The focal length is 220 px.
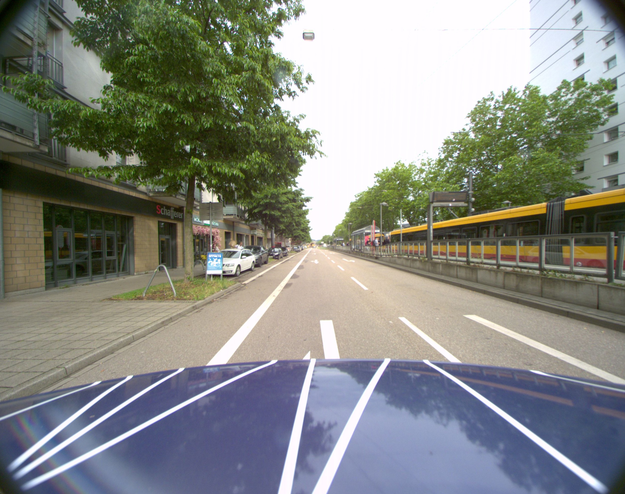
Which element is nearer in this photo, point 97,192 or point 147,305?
point 147,305

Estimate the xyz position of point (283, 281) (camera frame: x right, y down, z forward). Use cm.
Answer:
(-149, 156, 1068)

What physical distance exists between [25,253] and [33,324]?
3997 mm

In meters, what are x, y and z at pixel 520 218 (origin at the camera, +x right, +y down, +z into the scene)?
(11.20, -1.68, 11.87)

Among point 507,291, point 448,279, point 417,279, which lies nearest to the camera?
point 507,291

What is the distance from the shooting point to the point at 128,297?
6927 mm

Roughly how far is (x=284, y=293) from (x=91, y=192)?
8625 millimetres

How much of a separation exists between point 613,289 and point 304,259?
22.3m

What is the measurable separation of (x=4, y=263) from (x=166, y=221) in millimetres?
7273

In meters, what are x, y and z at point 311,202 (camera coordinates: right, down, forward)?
(-0.30, -5.16, 24.25)

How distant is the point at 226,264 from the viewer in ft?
37.1

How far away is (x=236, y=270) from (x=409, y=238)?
27.1 meters

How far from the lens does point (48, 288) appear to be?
7731 mm

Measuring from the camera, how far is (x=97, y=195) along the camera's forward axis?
8.90 meters

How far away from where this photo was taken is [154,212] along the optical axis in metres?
12.2

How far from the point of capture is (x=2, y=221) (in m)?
6.32

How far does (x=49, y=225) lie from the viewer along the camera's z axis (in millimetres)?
7820

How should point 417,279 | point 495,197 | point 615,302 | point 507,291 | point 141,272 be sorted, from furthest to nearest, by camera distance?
point 495,197 > point 141,272 > point 417,279 > point 507,291 > point 615,302

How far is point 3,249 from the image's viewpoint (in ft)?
20.8

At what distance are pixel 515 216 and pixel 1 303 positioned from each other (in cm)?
2113

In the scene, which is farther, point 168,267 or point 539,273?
point 168,267

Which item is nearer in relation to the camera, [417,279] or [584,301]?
[584,301]

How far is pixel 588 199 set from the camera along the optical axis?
895 cm
